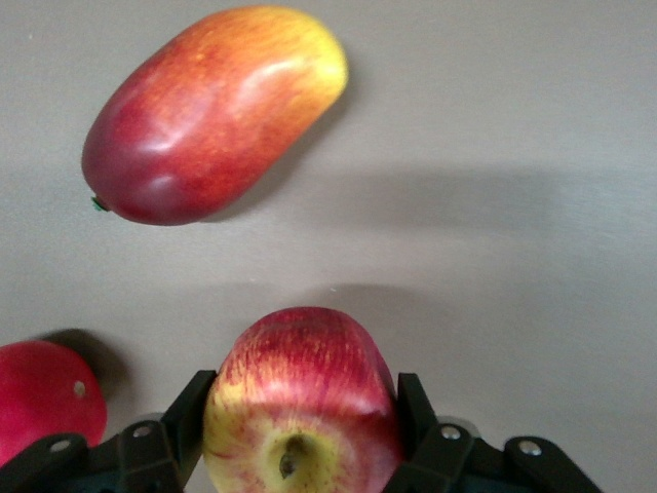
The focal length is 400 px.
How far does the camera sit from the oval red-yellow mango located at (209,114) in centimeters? 14.9
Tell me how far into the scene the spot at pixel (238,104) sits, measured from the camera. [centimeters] 15.0
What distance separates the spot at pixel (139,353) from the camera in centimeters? 22.0
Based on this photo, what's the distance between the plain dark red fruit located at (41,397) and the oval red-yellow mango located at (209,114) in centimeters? 14.4
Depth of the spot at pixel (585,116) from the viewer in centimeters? 19.7
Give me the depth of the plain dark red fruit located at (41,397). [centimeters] 17.4
